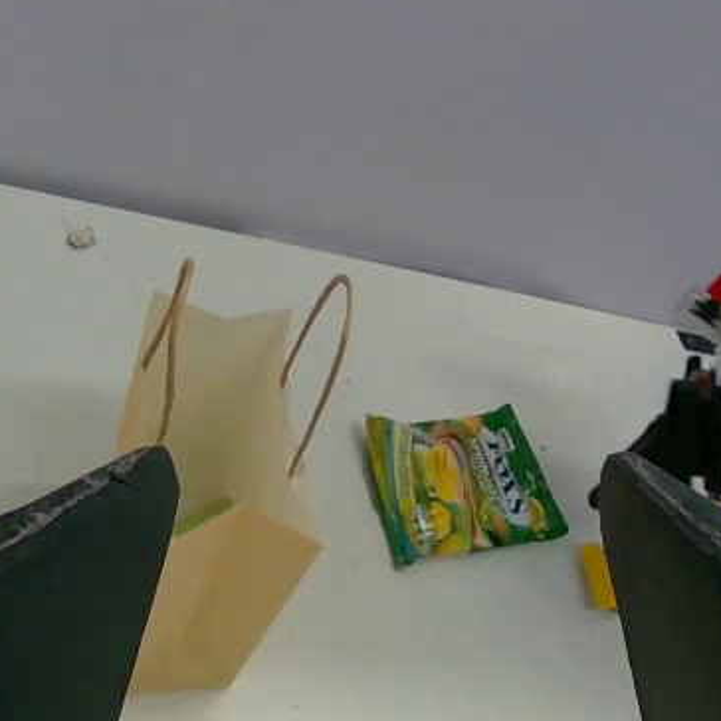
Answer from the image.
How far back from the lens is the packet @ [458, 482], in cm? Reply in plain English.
Relative to the camera, the packet @ [458, 482] sits at a depth of 65.5 cm.
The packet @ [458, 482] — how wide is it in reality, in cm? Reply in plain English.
Measured across, the packet @ [458, 482] comes to 11.8 cm.
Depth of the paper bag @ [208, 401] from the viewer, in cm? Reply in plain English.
The paper bag @ [208, 401] has a depth from the camera of 44.6 cm.
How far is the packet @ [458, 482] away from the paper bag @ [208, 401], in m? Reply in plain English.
The 3D distance between the packet @ [458, 482] and the paper bag @ [208, 401] comes to 0.271 m.
